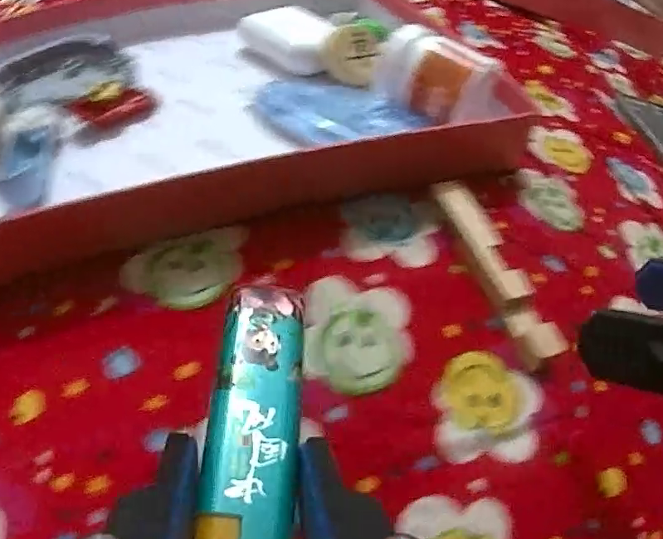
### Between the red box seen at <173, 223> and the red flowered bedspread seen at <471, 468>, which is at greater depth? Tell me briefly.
the red box

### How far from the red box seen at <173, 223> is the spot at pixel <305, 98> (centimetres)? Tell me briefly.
About 8.7 cm, straight-line.

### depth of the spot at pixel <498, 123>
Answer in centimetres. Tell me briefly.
Depth: 18.7 cm.

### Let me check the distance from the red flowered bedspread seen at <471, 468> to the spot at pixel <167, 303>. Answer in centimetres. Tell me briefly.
Straight line: 10.0 cm.

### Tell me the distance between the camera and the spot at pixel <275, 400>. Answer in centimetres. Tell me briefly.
The depth is 11.9 cm.

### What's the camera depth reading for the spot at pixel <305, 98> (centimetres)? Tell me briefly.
20.6 cm, roughly.

